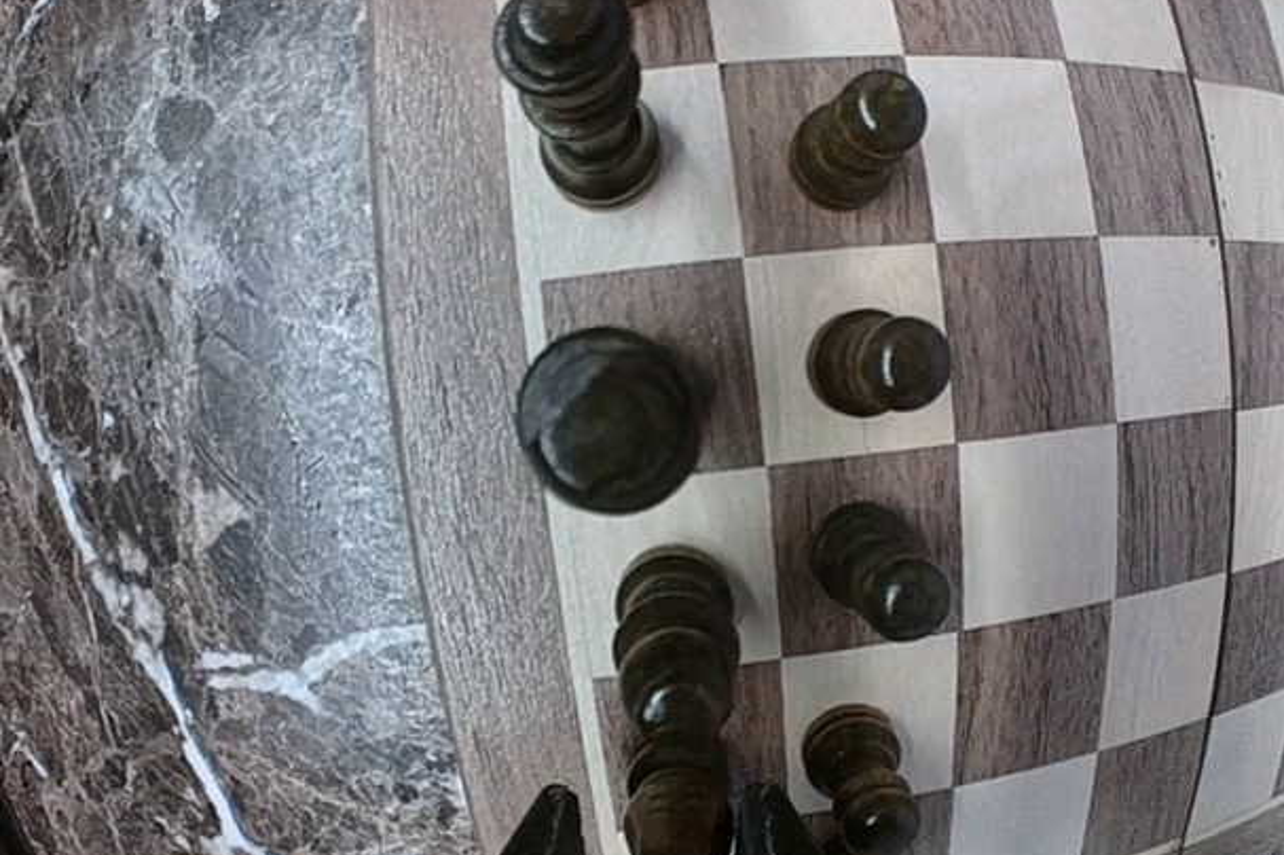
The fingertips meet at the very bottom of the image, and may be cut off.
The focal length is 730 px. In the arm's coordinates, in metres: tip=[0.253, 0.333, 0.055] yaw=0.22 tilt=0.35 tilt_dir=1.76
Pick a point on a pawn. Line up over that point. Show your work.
Pawn: at (849, 149)
Going straight down, the gripper lands at: (659, 816)
Error right in the picture ≈ 0.024 m
Error up in the picture ≈ 0.089 m
Picture right, in the arm's axes = (cos(yaw), sin(yaw)) = (cos(0.22), sin(0.22)) = (0.976, 0.218)
Picture up, in the arm's axes = (-sin(yaw), cos(yaw)) = (-0.218, 0.976)
Move = error right * picture right + error up * picture up = 0.024 * (0.976, 0.218) + 0.089 * (-0.218, 0.976) = (0.004, 0.092) m
New position = tip + move = (0.253, 0.333) + (0.004, 0.092) = (0.257, 0.425) m
Length of the move = sqrt(0.004^2 + 0.092^2) = 0.092 m
Lined up before the move (within 0.02 m)? 0.092 >= 0.02, so no
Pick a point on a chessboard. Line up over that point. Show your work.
Chessboard: at (1115, 219)
Going straight down, the gripper lands at: (659, 816)
Error right in the picture ≈ 0.076 m
Error up in the picture ≈ 0.089 m
Picture right, in the arm's axes = (cos(yaw), sin(yaw)) = (cos(0.22), sin(0.22)) = (0.976, 0.218)
Picture up, in the arm's axes = (-sin(yaw), cos(yaw)) = (-0.218, 0.976)
Move = error right * picture right + error up * picture up = 0.076 * (0.976, 0.218) + 0.089 * (-0.218, 0.976) = (0.055, 0.103) m
New position = tip + move = (0.253, 0.333) + (0.055, 0.103) = (0.308, 0.436) m
Length of the move = sqrt(0.055^2 + 0.103^2) = 0.117 m
Lined up before the move (within 0.02 m)? 0.117 >= 0.02, so no
